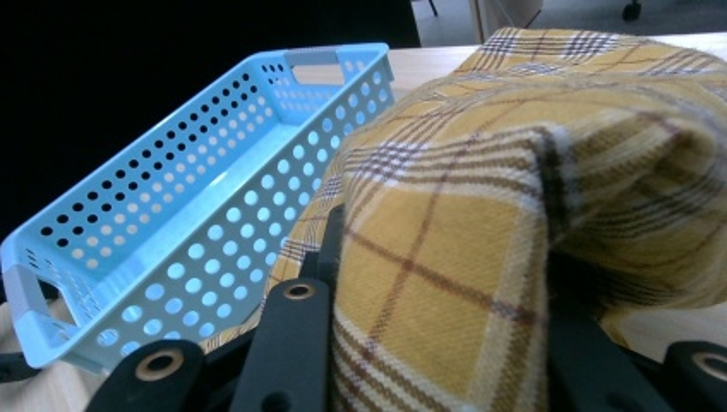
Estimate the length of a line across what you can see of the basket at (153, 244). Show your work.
Actual size ≈ 28.4 cm
Edges: (24, 354), (391, 80)
Size in the image = √((391 − 24)² + (354 − 80)²) = 458 px
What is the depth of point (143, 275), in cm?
19.4
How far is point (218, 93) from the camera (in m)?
0.402
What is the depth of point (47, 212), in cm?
31.9
